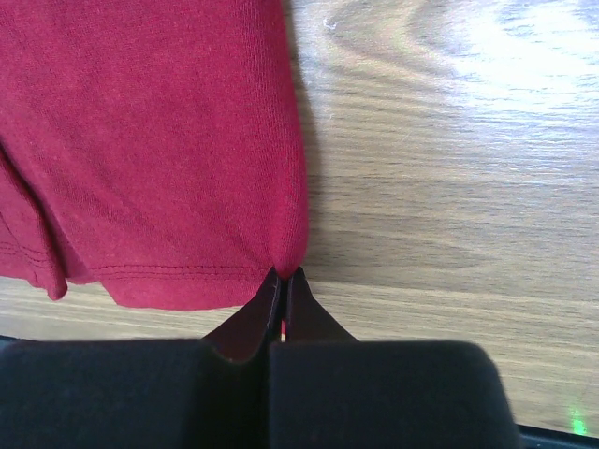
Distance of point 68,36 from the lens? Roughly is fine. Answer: approximately 105 millimetres
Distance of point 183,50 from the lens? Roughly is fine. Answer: approximately 101 millimetres
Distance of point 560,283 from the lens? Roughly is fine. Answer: approximately 127 millimetres
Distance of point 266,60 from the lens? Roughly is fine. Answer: approximately 97 millimetres
